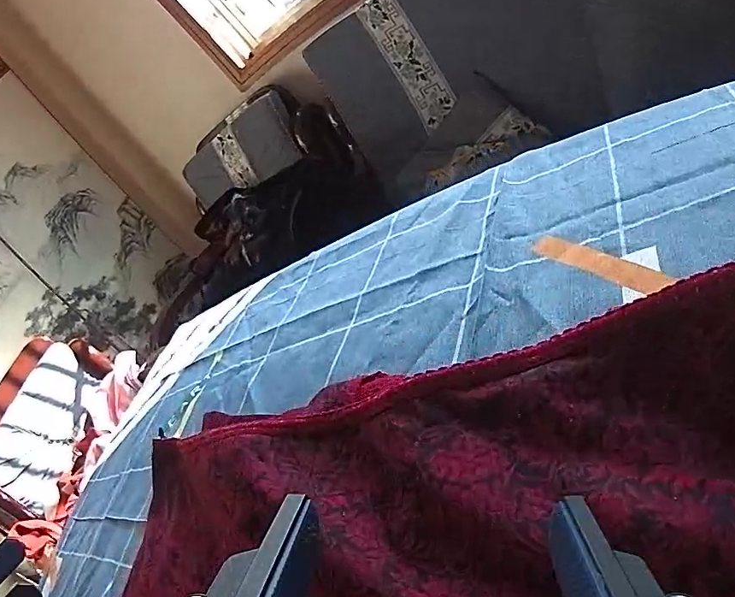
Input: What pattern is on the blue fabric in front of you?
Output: White grid lines
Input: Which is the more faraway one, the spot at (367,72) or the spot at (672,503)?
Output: spot at (367,72)
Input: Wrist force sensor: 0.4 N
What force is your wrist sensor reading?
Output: My wrist force sensor reads 0.4 N.
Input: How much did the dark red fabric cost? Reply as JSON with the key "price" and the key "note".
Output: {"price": null, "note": "The price can't be told from the photo."}
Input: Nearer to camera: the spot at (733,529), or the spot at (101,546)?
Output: spot at (733,529)
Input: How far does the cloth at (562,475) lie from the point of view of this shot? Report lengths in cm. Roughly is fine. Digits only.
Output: 16
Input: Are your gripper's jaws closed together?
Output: No, they're apart.
